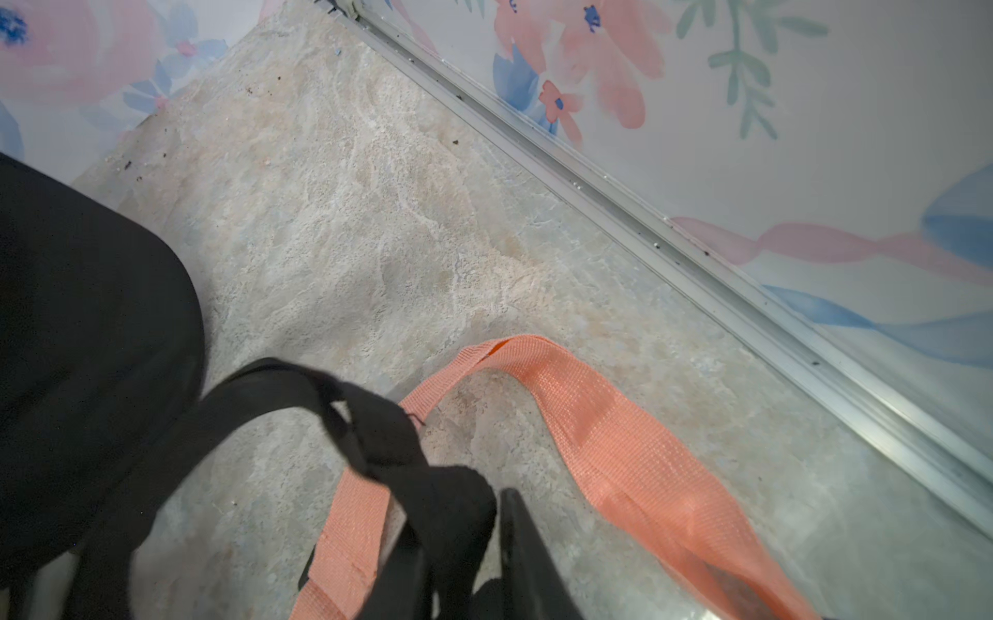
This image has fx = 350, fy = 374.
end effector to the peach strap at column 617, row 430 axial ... 6.8 cm
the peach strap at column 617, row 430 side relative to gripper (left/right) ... Right
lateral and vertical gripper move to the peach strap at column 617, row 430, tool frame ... Right 7.0 cm / down 4.0 cm
